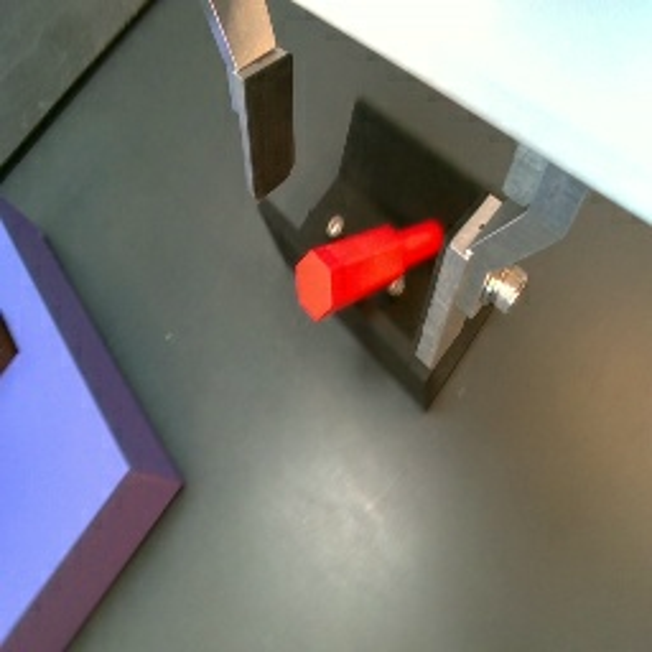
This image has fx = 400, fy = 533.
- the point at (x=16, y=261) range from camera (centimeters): 25.5
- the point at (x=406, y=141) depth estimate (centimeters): 23.1
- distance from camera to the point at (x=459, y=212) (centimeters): 22.1
